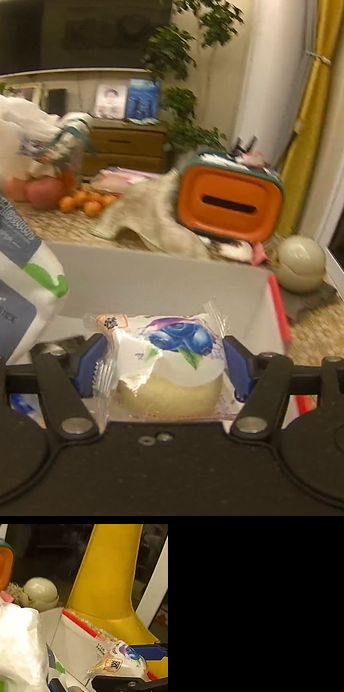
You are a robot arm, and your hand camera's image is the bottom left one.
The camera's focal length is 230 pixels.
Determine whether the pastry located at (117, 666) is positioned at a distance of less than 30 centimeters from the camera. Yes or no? Yes
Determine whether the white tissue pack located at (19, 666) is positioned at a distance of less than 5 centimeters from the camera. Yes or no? No
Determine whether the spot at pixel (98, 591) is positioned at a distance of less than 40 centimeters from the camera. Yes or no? No
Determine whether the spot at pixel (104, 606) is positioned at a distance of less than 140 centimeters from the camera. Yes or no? Yes
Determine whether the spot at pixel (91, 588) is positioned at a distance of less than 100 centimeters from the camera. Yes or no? Yes
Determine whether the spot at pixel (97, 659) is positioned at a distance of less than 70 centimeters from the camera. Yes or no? Yes
